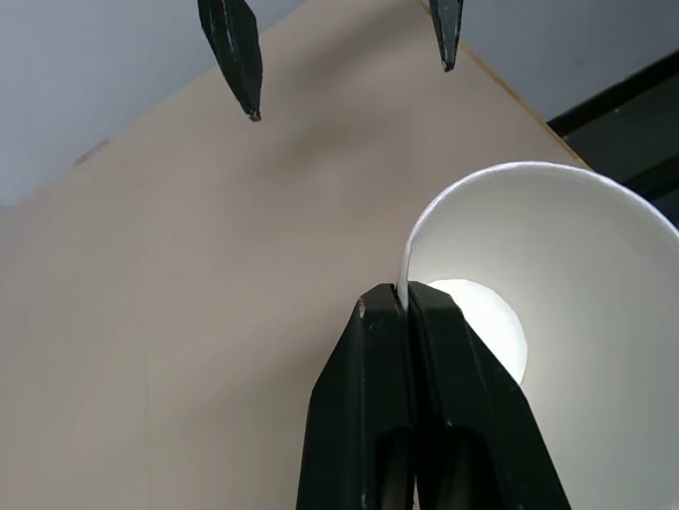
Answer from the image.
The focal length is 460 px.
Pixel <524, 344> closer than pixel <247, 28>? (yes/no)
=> yes
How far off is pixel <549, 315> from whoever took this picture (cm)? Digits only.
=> 13.6
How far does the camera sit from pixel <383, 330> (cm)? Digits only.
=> 7.1
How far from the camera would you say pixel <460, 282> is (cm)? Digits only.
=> 14.5
